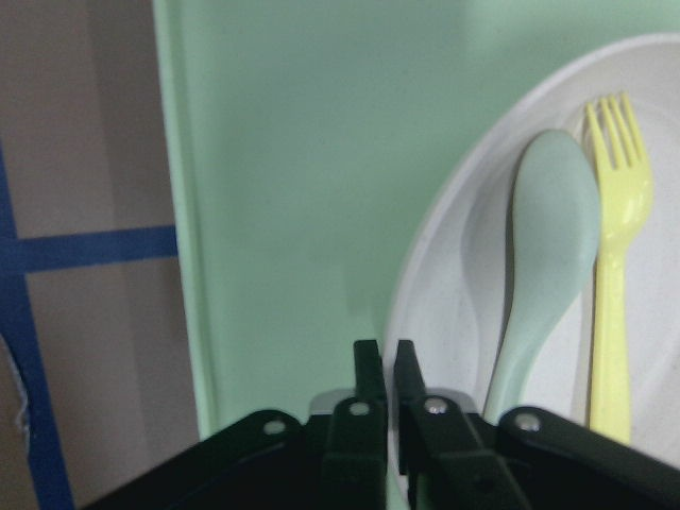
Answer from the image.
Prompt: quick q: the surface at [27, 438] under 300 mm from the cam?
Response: Yes

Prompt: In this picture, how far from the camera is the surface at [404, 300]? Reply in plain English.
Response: I'd say 160 mm.

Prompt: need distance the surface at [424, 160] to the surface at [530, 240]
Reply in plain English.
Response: Roughly 45 mm.

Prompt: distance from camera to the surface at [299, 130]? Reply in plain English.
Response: Close to 155 mm.

